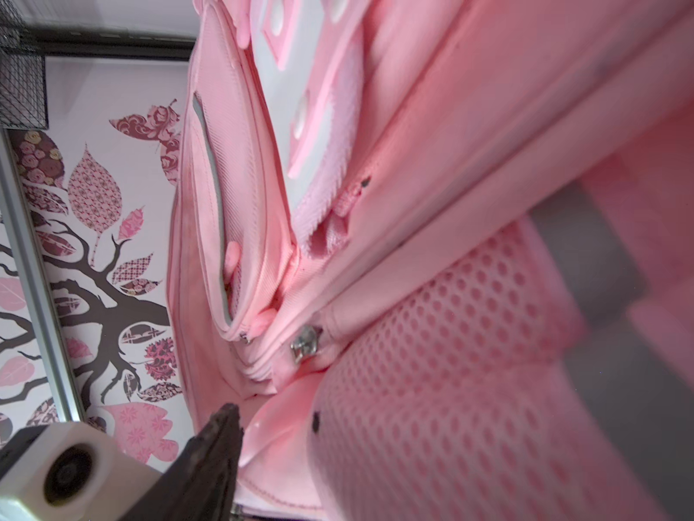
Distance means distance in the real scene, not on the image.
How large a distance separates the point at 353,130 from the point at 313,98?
15 millimetres

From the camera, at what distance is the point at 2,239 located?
502 millimetres

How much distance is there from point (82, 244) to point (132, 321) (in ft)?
0.576

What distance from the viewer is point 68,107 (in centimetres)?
55.2

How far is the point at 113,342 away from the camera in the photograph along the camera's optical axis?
588 millimetres

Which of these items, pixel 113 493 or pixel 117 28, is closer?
pixel 113 493

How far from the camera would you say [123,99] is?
0.600 m

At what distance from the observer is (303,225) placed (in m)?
0.105

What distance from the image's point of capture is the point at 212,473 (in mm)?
74

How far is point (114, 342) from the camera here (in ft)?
1.930

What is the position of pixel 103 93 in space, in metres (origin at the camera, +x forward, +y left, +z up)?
(0.582, 0.513, 0.327)

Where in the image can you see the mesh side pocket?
[445, 361]

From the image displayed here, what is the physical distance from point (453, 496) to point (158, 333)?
0.724m

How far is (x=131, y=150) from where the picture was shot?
0.606 m

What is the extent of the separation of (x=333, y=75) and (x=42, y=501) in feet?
0.630

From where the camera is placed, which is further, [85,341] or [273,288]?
[85,341]

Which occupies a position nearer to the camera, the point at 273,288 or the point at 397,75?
the point at 397,75

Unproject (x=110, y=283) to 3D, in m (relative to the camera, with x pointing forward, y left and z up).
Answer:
(0.586, 0.494, -0.045)
